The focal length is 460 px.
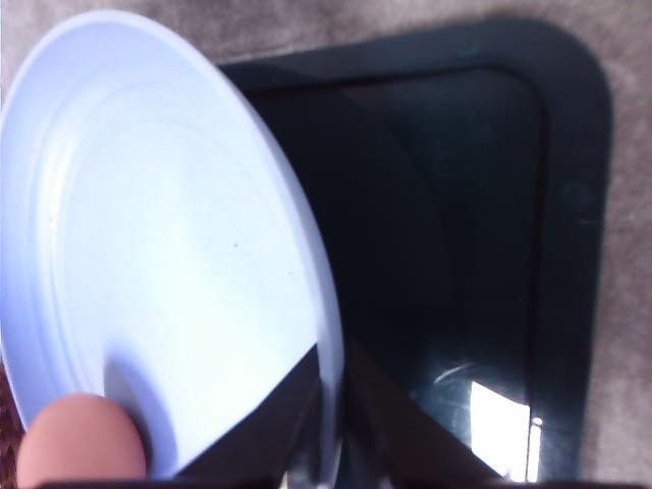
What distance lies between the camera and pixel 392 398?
9.0cm

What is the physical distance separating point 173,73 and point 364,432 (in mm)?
114

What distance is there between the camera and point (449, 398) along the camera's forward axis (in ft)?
0.407

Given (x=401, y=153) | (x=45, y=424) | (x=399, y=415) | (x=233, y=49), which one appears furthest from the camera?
(x=45, y=424)

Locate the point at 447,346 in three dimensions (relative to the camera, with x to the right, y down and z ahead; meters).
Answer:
(0.030, 0.028, 0.123)

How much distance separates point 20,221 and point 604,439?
9.33 inches

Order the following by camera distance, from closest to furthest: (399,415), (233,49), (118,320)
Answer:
(399,415) < (233,49) < (118,320)

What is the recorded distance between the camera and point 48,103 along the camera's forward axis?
6.96 inches

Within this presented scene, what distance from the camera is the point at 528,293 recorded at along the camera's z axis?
0.364ft

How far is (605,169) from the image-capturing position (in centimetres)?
9.9

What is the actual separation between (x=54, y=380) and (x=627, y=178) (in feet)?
0.805

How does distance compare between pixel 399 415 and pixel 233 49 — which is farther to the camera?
pixel 233 49

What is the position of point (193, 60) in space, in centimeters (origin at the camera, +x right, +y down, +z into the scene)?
(-3.4, -4.4, 11.1)

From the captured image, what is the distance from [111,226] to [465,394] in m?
0.149

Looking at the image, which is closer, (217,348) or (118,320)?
(217,348)

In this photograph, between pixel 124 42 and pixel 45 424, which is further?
pixel 45 424

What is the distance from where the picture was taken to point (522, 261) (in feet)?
0.363

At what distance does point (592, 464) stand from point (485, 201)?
69 millimetres

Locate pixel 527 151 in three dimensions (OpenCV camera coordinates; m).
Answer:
(0.045, -0.021, 0.107)

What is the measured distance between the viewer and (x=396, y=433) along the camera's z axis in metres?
0.077

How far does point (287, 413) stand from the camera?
0.274 feet

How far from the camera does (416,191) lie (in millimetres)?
122
